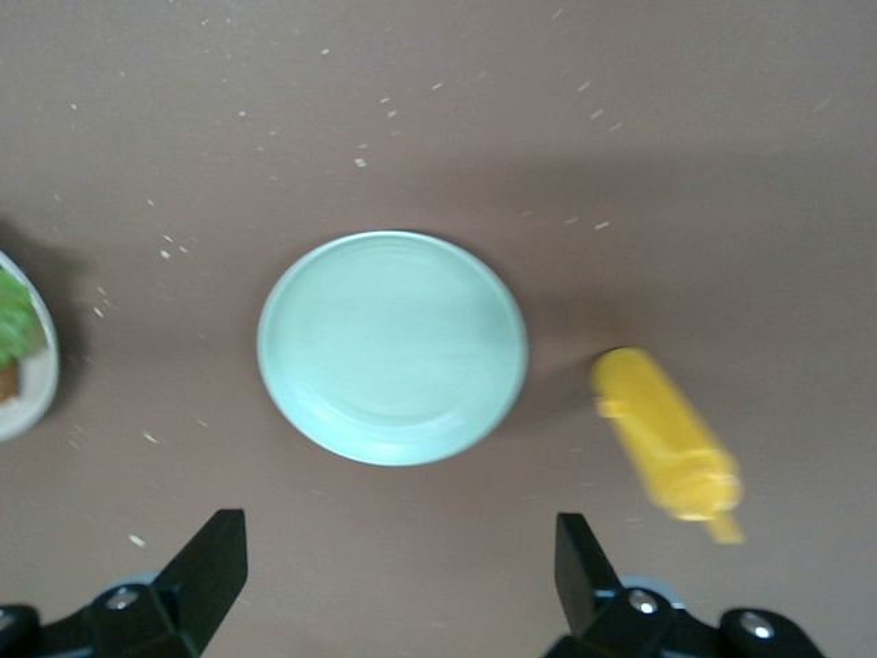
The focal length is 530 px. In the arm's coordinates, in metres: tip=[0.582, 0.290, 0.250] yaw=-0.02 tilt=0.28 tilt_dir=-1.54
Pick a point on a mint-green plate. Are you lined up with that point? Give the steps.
Mint-green plate: pixel (393, 336)
Going straight down, the gripper lands at: (418, 278)
Error right in the picture ≈ -0.021 m
Error up in the picture ≈ -0.048 m
Picture right, in the arm's axes = (cos(yaw), sin(yaw)) = (cos(-0.02), sin(-0.02)) = (1.000, -0.020)
Picture up, in the arm's axes = (-sin(yaw), cos(yaw)) = (0.020, 1.000)
Move = error right × picture right + error up × picture up = -0.021 × (1.000, -0.020) + (-0.048) × (0.020, 1.000) = (-0.022, -0.048) m
Target = tip + move = (0.582, 0.290) + (-0.022, -0.048) = (0.560, 0.242) m
Distance to move = √((-0.022)² + (-0.048)²) = 0.053 m
Lined up (within 0.02 m)? 0.053 ≥ 0.02, so no
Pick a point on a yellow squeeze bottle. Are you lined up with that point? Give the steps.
Yellow squeeze bottle: pixel (687, 469)
Going straight down, the gripper lands at: (418, 278)
Error right in the picture ≈ 0.156 m
Error up in the picture ≈ -0.074 m
Picture right, in the arm's axes = (cos(yaw), sin(yaw)) = (cos(-0.02), sin(-0.02)) = (1.000, -0.020)
Picture up, in the arm's axes = (-sin(yaw), cos(yaw)) = (0.020, 1.000)
Move = error right × picture right + error up × picture up = 0.156 × (1.000, -0.020) + (-0.074) × (0.020, 1.000) = (0.155, -0.077) m
Target = tip + move = (0.582, 0.290) + (0.155, -0.077) = (0.737, 0.213) m
Distance to move = √(0.155² + (-0.077)²) = 0.173 m
Lined up (within 0.02 m)? 0.173 ≥ 0.02, so no
